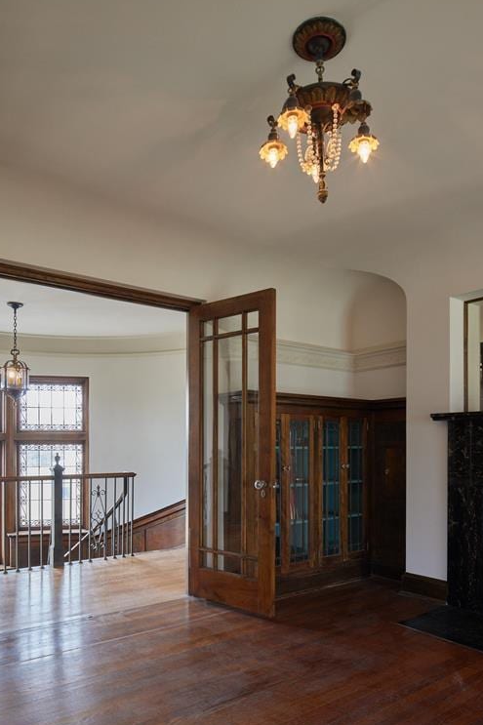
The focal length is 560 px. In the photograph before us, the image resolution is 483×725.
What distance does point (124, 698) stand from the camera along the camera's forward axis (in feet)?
8.95

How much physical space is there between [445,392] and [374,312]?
1439mm

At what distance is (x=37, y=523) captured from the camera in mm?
8313

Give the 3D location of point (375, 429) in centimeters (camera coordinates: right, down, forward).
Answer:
(125, 63, 523)

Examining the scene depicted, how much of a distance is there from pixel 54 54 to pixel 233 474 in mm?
2933

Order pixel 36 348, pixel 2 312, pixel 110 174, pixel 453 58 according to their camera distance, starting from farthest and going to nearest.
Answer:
pixel 36 348 → pixel 2 312 → pixel 110 174 → pixel 453 58

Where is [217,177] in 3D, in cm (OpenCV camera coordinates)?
(-16, -120, 361)

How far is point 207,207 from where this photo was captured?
407cm

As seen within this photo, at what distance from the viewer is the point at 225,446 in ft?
14.1

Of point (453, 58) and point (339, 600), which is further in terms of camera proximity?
point (339, 600)

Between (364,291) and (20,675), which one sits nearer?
(20,675)

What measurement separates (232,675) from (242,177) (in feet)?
9.63

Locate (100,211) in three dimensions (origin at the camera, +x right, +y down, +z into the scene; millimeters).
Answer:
(-997, -1065, 3939)

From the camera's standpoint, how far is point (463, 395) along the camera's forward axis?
174 inches

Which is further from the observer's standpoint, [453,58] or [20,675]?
[20,675]

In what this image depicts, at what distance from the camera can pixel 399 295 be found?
541cm

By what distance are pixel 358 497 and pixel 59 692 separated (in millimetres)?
3089

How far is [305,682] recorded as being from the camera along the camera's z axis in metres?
2.90

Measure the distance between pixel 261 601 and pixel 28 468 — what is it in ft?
18.3

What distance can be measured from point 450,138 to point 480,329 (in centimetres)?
177

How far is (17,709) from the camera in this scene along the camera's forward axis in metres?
2.62

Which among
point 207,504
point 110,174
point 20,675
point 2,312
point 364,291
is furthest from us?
point 2,312

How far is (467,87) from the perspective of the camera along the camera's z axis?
8.79ft
